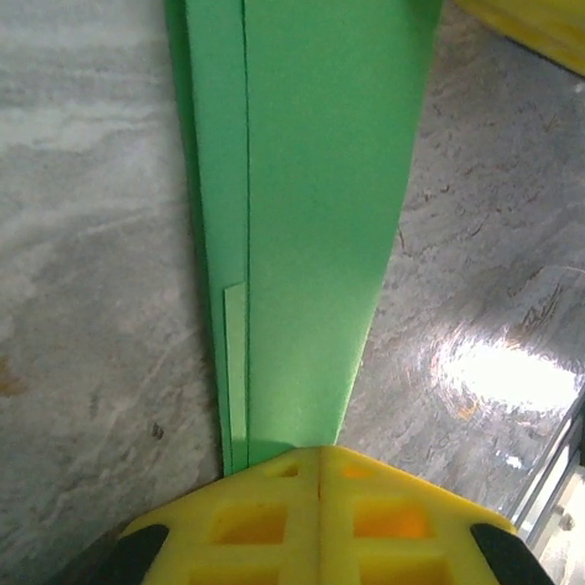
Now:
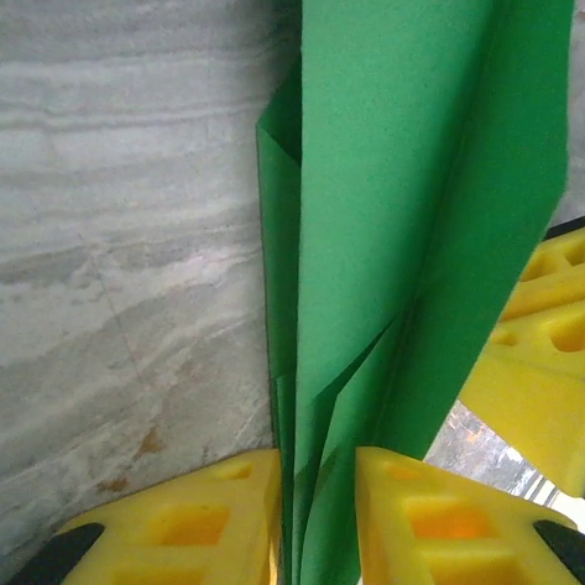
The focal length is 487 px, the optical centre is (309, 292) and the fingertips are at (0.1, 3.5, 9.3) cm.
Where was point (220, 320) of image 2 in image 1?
[100, 211]
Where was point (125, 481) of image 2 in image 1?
out of view
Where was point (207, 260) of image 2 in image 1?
[68, 115]
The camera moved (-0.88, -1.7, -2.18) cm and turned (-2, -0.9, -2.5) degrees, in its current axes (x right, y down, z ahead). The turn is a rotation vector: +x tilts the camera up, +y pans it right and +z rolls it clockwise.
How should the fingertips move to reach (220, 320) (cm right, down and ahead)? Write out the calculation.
Same point in image 1: (100, 211)
Lens distortion: small
Corrected for the turn = (100, 211) rotated by (2, 0.9, 2.5) degrees = (112, 185)
Parallax in y = 185 − 320 = -135 px
Pixels from centre = 185 − 292 = -107 px
Depth = (focal length × move down − pixels from centre × move ahead) / parallax = (487 × (-1.7) − (-107) × (-2.18)) / (-135) = (-827.9 − 233.26) / (-135) = -1061.16 / (-135) = 7.9 cm
Right of the camera = (x − centre x) × depth / focal length = (220 − 309) × 7.9 / 487 = -1.4 cm
Down from the camera = (y − centre y) × depth / focal length = (320 − 292) × 7.9 / 487 = 0.5 cm
Offset = (right, down, depth) − fingertips = (-1.4, 0.5, 7.9) − (0.1, 3.5, 9.3) = (-1.5, -3.0, -1.4) cm
Would the fingertips close on that exact spot? no
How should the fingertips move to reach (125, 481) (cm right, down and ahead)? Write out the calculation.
Same point in image 1: out of view, so can't triangulate
Estimated depth ≈ 7.4 cm
Right of the camera = (x − centre x) × depth / focal length = (125 − 309) × 7.4 / 487 = -2.8 cm
Down from the camera = (y − centre y) × depth / focal length = (481 − 292) × 7.4 / 487 = 2.9 cm
Offset = (right, down, depth) − fingertips = (-2.8, 2.9, 7.4) − (0.1, 3.5, 9.3) = (-2.9, -0.6, -1.9) cm
Would the fingertips close on that exact spot? maybe
